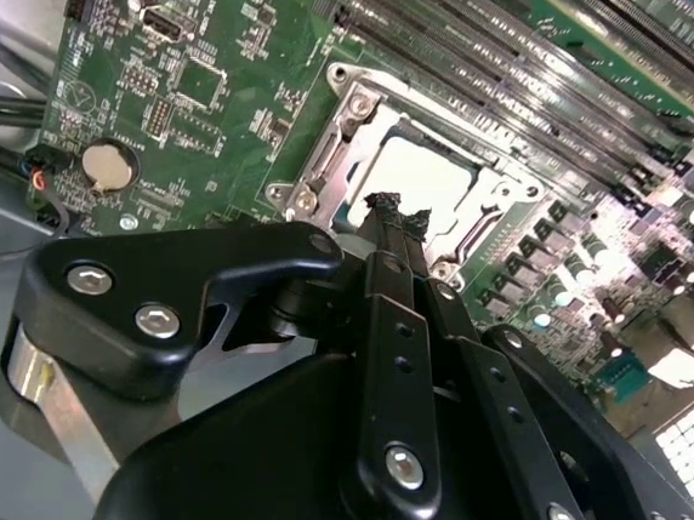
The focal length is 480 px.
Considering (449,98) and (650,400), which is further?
(650,400)

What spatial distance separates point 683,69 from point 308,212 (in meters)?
0.150

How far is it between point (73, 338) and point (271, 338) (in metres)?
0.047

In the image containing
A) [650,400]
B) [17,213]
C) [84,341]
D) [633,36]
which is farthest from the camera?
[650,400]

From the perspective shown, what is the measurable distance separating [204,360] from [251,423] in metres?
0.030

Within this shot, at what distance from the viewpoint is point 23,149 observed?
219 millimetres

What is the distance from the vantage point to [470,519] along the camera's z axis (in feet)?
0.220

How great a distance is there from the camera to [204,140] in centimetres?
19.8

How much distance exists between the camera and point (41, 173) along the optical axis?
0.188 meters

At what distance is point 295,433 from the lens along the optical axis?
0.226ft

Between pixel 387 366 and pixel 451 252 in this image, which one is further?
pixel 451 252

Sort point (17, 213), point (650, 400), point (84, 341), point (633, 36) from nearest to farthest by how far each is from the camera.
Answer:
1. point (84, 341)
2. point (633, 36)
3. point (17, 213)
4. point (650, 400)

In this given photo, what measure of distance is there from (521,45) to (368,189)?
77mm

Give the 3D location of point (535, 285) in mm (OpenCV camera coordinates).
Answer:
(90, 12, 228)

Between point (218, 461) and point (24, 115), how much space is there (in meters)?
0.207

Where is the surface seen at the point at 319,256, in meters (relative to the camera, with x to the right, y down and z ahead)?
(-0.006, -0.001, 0.110)

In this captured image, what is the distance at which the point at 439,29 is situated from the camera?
0.171 meters

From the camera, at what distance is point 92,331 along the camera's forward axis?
0.067 meters

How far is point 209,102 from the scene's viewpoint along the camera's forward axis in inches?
7.48

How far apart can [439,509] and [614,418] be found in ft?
0.751

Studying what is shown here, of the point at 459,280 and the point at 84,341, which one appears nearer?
the point at 84,341

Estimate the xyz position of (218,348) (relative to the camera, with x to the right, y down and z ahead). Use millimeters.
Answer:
(-26, 18, 97)

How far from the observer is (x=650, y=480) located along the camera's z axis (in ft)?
0.281
